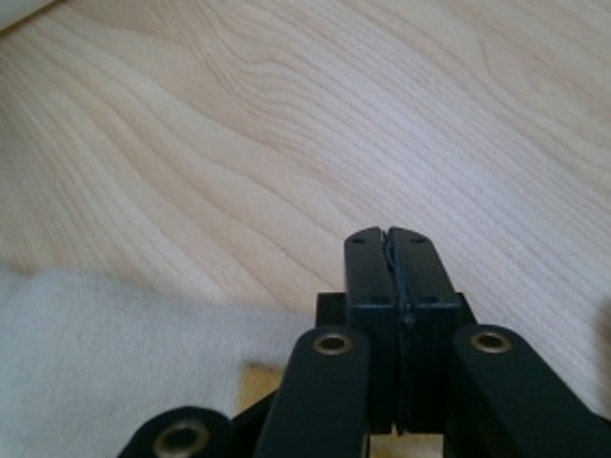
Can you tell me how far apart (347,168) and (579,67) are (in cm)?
10.4

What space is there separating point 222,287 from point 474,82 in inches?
5.04

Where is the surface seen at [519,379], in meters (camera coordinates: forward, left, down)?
(0.061, -0.029, 0.021)

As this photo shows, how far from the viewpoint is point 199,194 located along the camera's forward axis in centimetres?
18.7

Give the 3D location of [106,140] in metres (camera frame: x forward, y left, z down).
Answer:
(0.208, 0.085, -0.038)

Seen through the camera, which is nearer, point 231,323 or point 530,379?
point 530,379

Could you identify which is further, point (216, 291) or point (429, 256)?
point (216, 291)

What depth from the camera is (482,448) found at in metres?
0.063

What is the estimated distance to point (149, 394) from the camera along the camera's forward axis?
0.157 m

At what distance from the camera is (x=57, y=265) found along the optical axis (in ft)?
0.606

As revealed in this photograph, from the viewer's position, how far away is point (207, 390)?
150 mm

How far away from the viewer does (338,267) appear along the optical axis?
16.3 centimetres

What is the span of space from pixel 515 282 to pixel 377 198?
56 mm

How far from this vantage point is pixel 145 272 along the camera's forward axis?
177 millimetres

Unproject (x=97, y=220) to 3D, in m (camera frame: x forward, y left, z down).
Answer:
(0.191, 0.081, -0.003)

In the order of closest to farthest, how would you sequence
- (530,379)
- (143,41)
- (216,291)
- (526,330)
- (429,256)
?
(530,379) → (429,256) → (526,330) → (216,291) → (143,41)

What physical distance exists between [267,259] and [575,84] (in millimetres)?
139

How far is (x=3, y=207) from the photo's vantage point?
20.2 centimetres

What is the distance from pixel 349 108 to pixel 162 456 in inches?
6.28

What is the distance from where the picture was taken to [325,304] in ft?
0.300

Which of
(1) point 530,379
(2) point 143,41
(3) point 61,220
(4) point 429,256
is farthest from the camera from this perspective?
(2) point 143,41

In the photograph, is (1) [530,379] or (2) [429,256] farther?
(2) [429,256]

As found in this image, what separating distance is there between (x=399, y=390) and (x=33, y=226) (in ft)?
0.566
